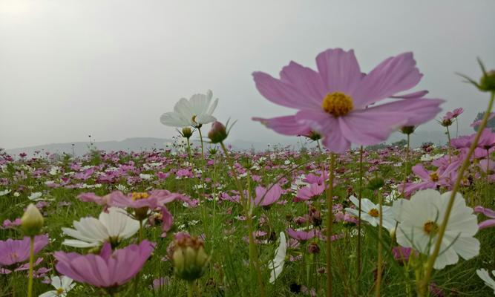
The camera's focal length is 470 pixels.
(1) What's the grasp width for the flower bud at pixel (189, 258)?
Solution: 16 millimeters
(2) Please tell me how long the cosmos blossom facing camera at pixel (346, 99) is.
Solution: 91 millimeters
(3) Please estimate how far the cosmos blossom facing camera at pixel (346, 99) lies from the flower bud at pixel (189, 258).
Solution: 111 millimeters
